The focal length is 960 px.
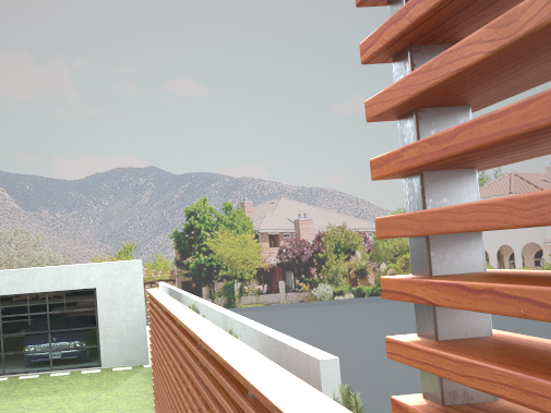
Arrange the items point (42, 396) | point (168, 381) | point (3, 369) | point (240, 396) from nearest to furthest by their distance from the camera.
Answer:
point (240, 396), point (168, 381), point (42, 396), point (3, 369)

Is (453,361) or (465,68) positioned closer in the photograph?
(465,68)

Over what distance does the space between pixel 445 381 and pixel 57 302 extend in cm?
2505

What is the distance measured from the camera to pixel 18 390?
21841 mm

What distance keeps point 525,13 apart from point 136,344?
25.4 m

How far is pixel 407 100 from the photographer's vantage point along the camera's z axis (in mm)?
1229

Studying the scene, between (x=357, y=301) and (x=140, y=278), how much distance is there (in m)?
29.9

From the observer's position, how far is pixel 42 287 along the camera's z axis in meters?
25.3

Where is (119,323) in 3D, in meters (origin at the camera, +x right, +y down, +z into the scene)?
(-4.17, 3.12, 25.60)

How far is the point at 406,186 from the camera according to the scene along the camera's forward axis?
137cm

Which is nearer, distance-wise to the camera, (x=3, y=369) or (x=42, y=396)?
(x=42, y=396)

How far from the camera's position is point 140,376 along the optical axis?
2297cm

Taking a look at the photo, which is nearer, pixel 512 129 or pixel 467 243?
pixel 512 129

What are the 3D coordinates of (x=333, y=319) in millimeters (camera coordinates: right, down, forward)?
(2491, 4944, 42421)

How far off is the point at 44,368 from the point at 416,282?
2527 cm

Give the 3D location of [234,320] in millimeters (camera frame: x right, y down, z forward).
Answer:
(-647, 1768, 14913)

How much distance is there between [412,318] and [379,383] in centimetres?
1761

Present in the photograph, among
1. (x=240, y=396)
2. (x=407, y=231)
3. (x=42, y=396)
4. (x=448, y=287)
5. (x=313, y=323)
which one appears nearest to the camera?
(x=448, y=287)

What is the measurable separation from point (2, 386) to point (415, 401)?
2297cm

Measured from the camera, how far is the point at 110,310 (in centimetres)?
2558

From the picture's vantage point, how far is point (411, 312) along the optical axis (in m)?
43.6

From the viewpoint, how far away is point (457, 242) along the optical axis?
1311 millimetres

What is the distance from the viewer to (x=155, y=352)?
1033 cm
